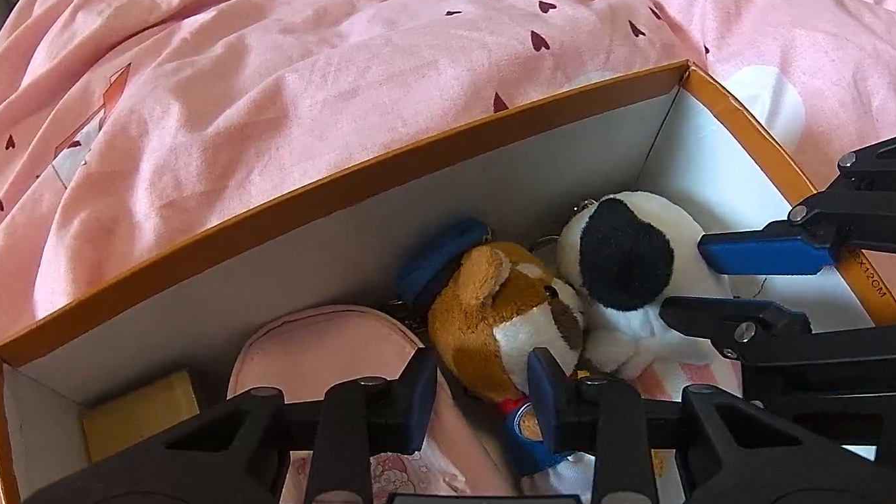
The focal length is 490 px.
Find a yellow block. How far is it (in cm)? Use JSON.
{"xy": [143, 406], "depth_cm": 14.6}
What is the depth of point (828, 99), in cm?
23.7
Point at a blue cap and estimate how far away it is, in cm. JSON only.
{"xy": [438, 262], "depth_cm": 18.2}
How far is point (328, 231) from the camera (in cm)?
15.2
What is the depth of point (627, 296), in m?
0.165
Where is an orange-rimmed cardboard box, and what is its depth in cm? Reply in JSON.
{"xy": [349, 172], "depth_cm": 13.8}
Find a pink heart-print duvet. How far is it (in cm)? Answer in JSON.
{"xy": [415, 0], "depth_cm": 30.5}
